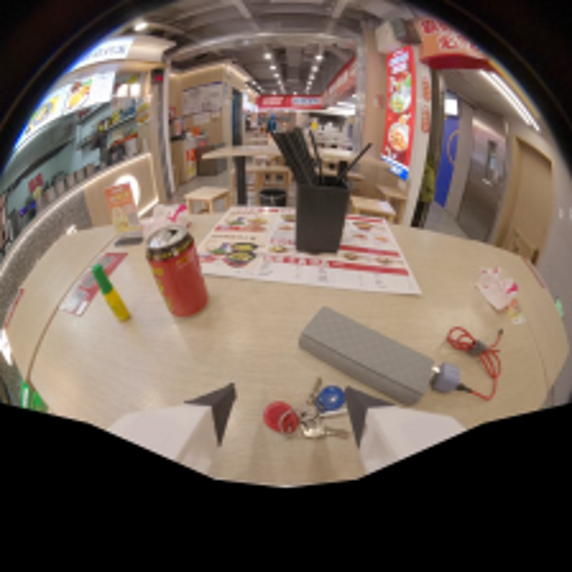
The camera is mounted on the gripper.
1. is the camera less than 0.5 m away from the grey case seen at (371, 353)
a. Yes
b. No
a
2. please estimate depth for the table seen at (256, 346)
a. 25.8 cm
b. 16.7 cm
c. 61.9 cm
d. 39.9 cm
a
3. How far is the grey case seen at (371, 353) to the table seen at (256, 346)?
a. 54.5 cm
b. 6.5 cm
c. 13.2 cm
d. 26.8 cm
c
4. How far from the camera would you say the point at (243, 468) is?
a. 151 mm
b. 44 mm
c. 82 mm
a
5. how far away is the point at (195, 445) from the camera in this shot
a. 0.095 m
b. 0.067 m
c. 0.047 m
b
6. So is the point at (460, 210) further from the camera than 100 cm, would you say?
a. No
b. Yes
b
